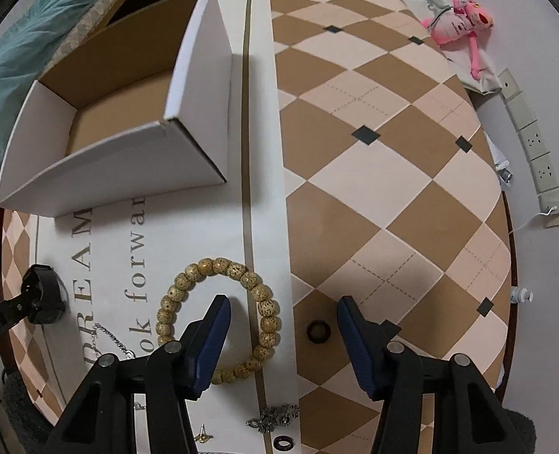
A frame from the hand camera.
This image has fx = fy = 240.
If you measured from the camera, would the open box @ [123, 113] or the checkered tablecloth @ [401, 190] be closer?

checkered tablecloth

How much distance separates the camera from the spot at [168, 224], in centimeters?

14

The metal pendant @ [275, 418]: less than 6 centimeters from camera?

No.

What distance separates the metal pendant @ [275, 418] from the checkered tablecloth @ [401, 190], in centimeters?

16

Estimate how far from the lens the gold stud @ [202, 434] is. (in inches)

4

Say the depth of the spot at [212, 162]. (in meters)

0.11

